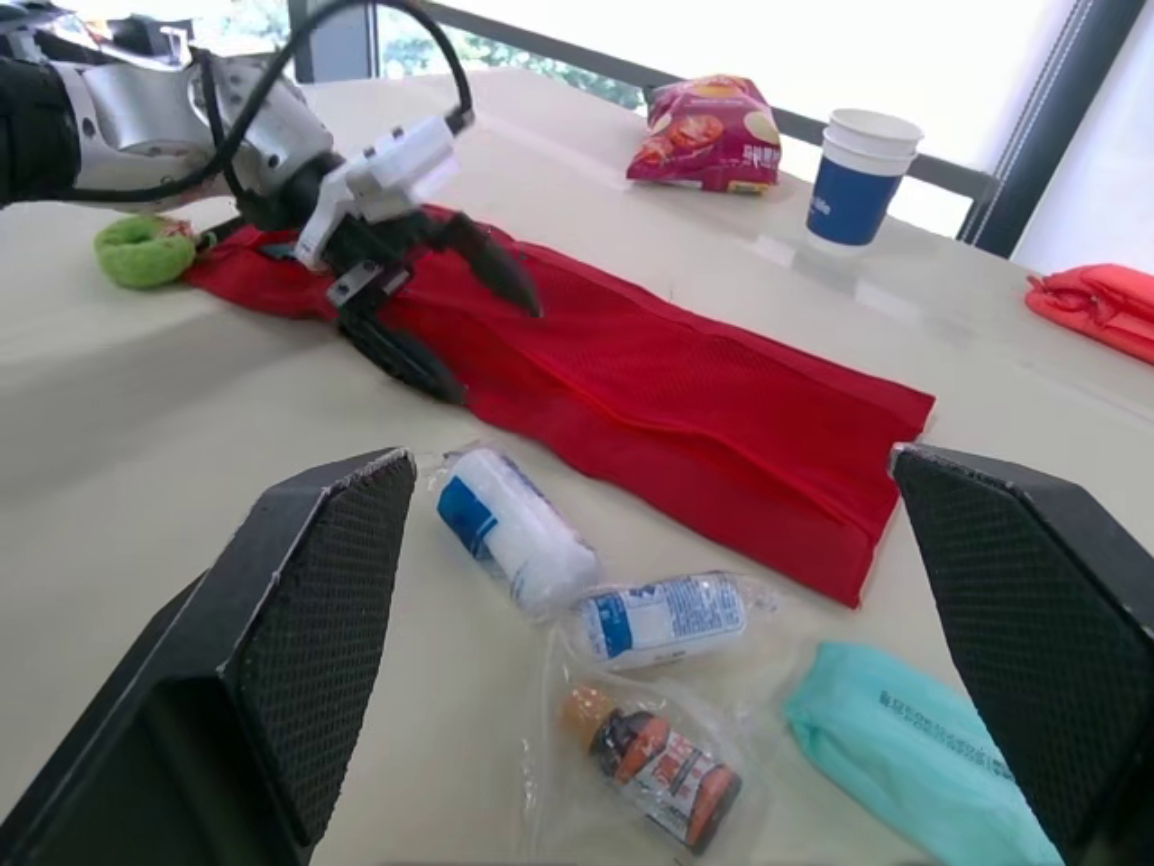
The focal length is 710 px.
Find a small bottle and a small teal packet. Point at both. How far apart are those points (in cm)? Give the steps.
Small bottle: pixel (682, 789), depth ≈ 22.0 cm
Small teal packet: pixel (907, 747), depth ≈ 23.2 cm
Offset in the image plane ≈ 7.7 cm
Depth offset = 23.2 - 22.0 = 1.2 cm
Distance = √(offset in the image plane² + depth offset²) = √(7.7² + 1.2²) = 7.8 cm
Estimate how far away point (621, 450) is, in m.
0.351
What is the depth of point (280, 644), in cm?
6.3
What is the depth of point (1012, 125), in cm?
73.4
